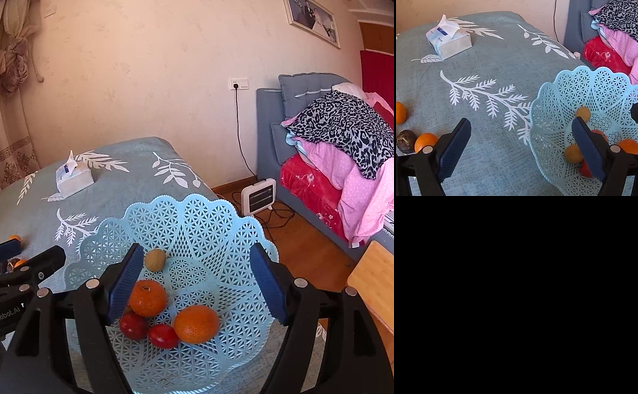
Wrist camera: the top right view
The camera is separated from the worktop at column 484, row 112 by 9.4 inches.
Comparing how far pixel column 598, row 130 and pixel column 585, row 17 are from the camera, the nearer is pixel column 598, row 130.
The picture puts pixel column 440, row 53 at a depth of 12.2 inches.
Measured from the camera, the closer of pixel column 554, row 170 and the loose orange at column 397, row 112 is pixel column 554, row 170.
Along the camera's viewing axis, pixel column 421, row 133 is 8.0 inches out.
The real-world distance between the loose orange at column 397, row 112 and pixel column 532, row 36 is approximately 15.9 inches.
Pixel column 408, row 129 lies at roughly 7.9 inches from the camera.
